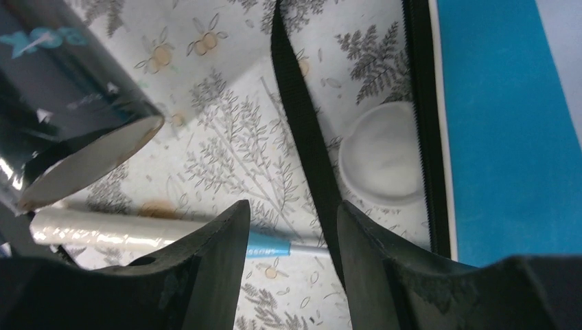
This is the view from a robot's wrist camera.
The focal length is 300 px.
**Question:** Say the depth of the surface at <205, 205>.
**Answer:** About 8.8 inches

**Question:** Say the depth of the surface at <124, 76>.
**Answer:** About 5.0 inches

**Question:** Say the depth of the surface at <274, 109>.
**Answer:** About 7.5 inches

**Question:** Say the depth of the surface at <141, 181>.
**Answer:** About 9.1 inches

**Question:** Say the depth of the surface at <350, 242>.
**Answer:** About 4.4 inches

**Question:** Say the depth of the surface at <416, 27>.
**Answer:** About 5.4 inches

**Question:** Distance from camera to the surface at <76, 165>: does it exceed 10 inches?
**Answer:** No

